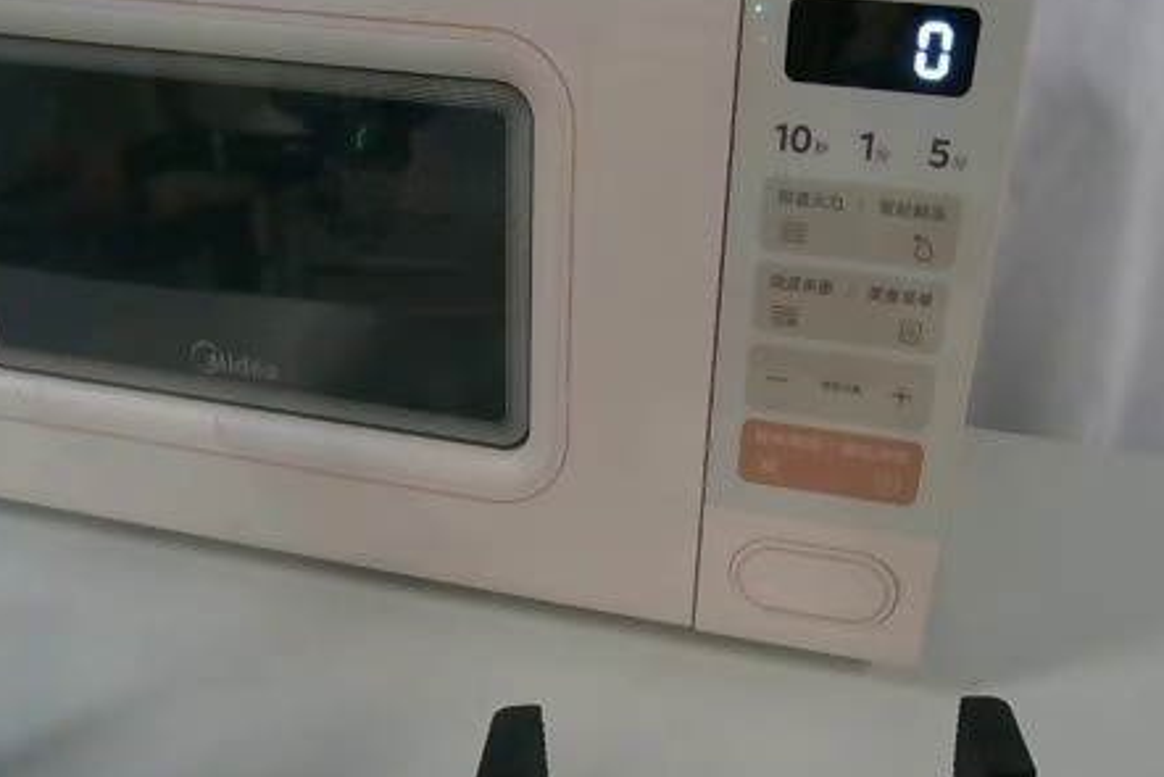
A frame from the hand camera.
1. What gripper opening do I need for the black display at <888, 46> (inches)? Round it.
about 1 inch
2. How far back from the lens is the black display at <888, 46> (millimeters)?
about 289 millimeters
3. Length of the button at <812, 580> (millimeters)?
about 56 millimeters
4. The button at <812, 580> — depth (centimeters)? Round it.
about 36 centimeters
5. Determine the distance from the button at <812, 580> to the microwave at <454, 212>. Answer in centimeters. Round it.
about 17 centimeters
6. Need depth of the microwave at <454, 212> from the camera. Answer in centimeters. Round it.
about 34 centimeters
